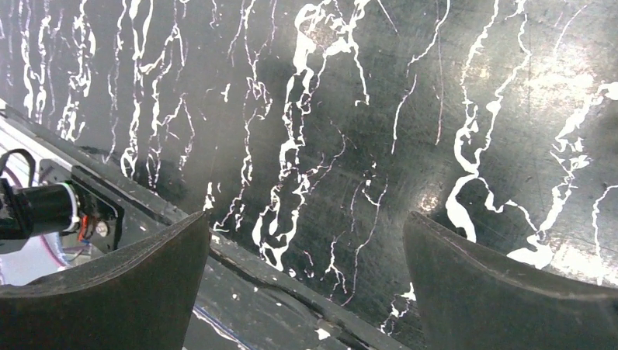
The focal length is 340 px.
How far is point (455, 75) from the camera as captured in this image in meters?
0.209

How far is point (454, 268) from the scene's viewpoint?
0.096 metres

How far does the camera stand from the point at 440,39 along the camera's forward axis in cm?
21.1

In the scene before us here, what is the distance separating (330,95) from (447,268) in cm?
17.7

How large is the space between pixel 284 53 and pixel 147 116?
18.6 centimetres

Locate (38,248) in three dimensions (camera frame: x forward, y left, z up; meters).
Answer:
(0.532, 0.433, -0.118)

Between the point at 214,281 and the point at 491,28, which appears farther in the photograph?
the point at 214,281

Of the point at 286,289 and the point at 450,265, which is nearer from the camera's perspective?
the point at 450,265

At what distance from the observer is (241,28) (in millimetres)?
288

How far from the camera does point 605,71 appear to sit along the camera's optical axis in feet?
0.567

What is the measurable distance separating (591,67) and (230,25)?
258 millimetres

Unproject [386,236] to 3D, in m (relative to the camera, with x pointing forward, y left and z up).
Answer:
(0.243, -0.056, -0.044)

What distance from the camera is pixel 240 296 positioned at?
32.6 centimetres

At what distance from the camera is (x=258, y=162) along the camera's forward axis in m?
0.294

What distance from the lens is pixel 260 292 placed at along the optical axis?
1.025 ft

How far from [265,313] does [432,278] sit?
9.21 inches

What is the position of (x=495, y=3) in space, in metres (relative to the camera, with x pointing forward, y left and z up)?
(0.194, -0.109, 0.100)

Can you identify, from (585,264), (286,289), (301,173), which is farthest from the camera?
(286,289)

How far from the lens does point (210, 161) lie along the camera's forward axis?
1.061 ft

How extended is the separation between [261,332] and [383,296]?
0.439ft

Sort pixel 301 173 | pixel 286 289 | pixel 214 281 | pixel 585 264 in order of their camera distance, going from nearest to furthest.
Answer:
pixel 585 264
pixel 301 173
pixel 286 289
pixel 214 281

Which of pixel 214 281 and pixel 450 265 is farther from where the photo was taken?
pixel 214 281

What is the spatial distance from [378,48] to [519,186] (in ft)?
0.413
